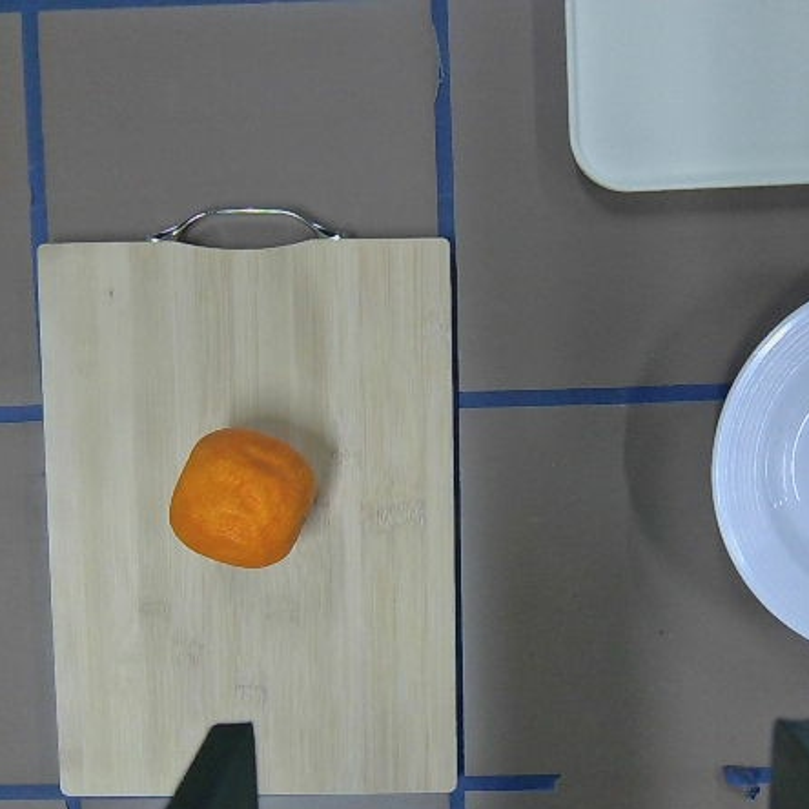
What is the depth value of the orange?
43.5 centimeters
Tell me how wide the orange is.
6.8 centimeters
